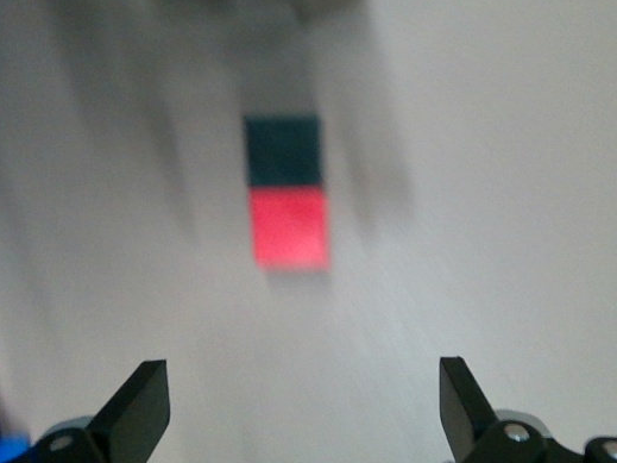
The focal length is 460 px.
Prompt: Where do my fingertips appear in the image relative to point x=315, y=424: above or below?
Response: The fingertips appear above point x=315, y=424 in the image.

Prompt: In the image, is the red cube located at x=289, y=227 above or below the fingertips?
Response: The red cube located at x=289, y=227 appears above the fingertips in the image.

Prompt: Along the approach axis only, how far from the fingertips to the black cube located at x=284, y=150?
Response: Along the gripper's pointing direction, the black cube located at x=284, y=150 lies ahead of the fingertips by 8.5 cm.

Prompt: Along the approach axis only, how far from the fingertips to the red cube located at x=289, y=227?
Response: Along the gripper's pointing direction, the red cube located at x=289, y=227 lies ahead of the fingertips by 4.7 cm.

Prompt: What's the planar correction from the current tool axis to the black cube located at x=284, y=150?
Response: Aligning the claw with the black cube located at x=284, y=150 in the tool frame takes 1.4 cm left and 7.5 cm up.

